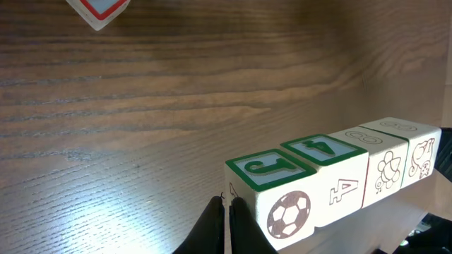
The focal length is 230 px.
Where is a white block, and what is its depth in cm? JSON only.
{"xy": [386, 147], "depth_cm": 11.1}
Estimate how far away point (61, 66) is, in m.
0.16
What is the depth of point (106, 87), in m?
0.18
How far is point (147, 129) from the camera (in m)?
0.20
